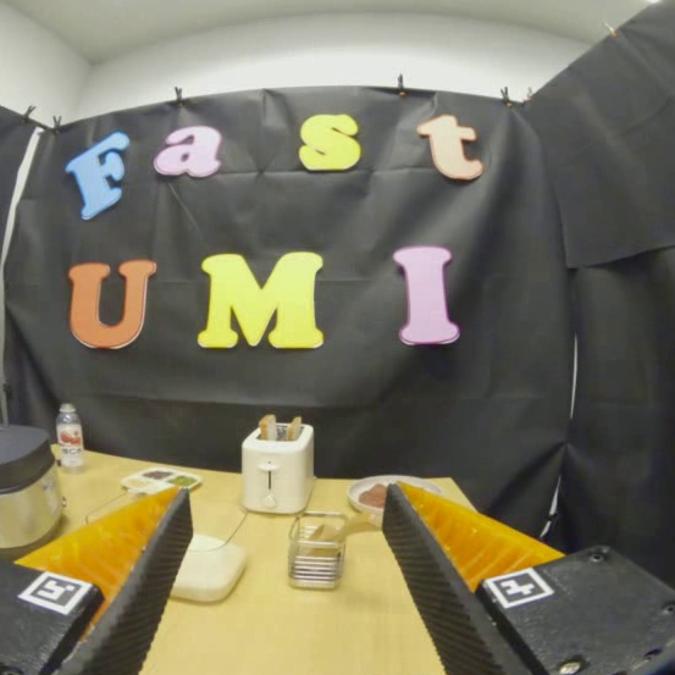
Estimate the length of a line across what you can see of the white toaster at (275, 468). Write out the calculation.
Physical size ≈ 13.4 cm
Opposite edges: (242, 468), (313, 468)
Size in the image = 313 - 242 = 71 px
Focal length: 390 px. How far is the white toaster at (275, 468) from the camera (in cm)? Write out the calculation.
Distance = focal length · physical size / size in the image = 390 · 13.4 / 71 = 73.6 cm
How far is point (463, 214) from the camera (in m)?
1.01
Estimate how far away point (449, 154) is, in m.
1.06
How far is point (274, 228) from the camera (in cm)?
110.9
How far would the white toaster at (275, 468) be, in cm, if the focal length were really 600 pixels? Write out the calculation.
Distance = focal length · physical size / size in the image = 600 · 13.4 / 71 = 113.2 cm
